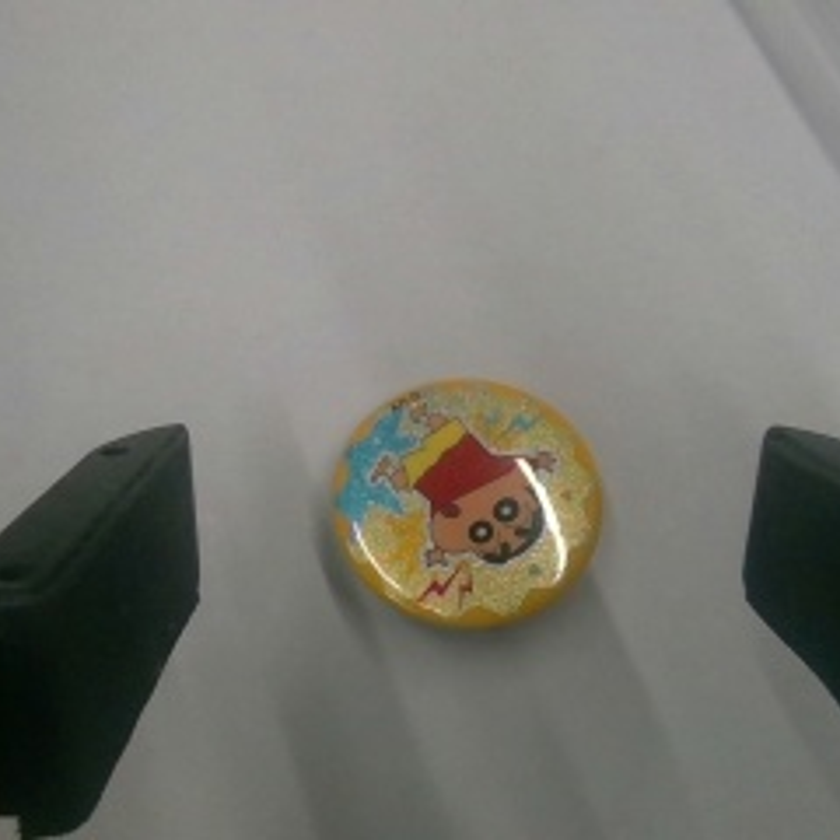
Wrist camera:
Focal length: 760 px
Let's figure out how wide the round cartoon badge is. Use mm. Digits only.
42

